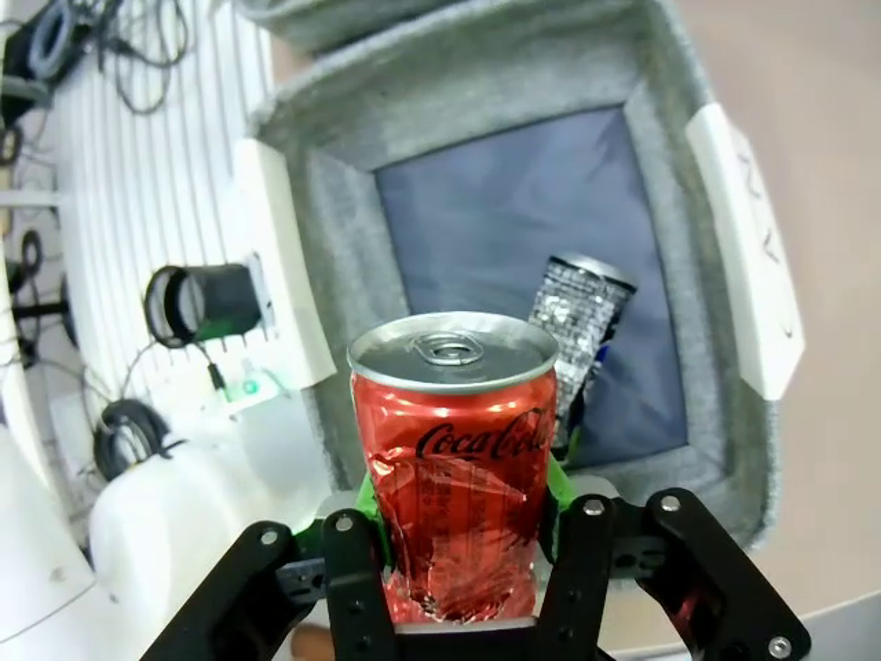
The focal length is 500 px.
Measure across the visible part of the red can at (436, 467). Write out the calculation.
Actual span ~ 4.2 cm
Edges: (368, 467), (545, 467)
Span in the image = 545 - 368 = 177 px
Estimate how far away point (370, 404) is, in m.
0.110
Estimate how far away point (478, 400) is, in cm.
10.2
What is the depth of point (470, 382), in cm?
10.6
